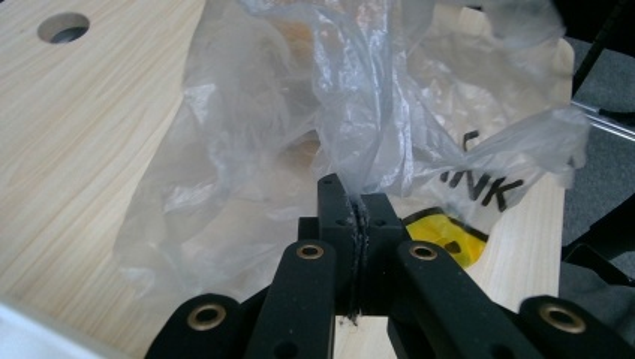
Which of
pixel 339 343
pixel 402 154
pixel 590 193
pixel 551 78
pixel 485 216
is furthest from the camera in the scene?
pixel 590 193

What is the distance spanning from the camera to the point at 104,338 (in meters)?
0.21

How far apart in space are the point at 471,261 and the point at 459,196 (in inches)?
1.82

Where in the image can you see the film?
(352, 135)

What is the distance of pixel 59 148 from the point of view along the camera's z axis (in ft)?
0.89

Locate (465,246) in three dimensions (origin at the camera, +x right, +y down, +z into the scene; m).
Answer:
(0.105, 0.047, 0.227)

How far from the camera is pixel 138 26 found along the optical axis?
34.5 cm

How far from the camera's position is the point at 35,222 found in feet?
0.79

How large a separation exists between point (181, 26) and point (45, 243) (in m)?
0.25

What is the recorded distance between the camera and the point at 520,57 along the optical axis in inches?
13.43

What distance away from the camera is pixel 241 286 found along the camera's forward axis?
22.5cm

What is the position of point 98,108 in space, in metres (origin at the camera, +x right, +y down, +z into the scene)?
(-0.198, -0.064, 0.292)

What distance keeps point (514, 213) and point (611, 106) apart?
1.31 m

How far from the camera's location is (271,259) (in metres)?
0.23

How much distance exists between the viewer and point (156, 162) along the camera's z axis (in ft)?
0.87

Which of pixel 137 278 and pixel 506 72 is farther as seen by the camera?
pixel 506 72

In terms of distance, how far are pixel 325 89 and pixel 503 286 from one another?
0.21 metres
